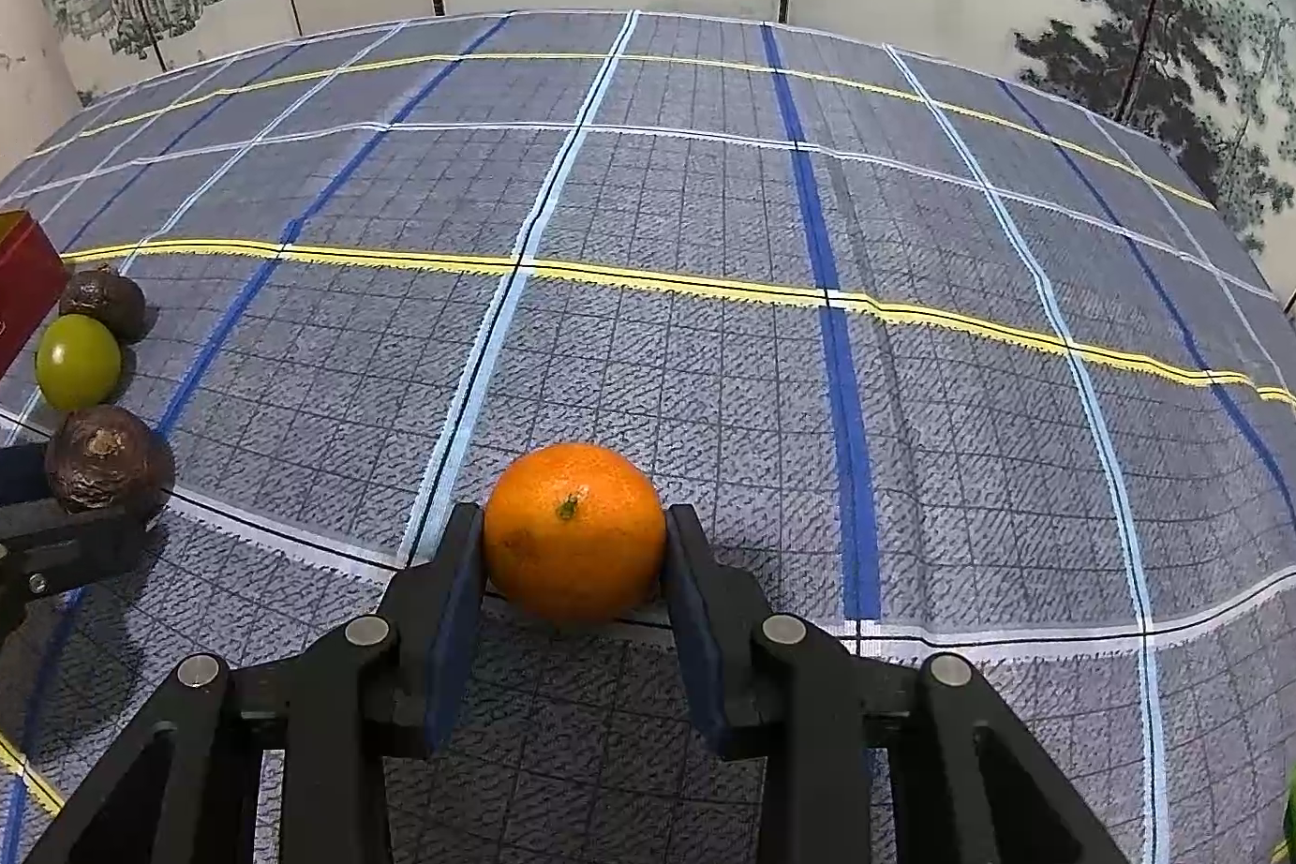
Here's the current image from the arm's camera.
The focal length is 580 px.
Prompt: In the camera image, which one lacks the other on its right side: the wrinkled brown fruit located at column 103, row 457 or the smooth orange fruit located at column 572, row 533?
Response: The smooth orange fruit.

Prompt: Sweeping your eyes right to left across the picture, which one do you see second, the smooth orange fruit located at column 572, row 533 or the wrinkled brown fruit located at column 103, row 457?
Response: The wrinkled brown fruit.

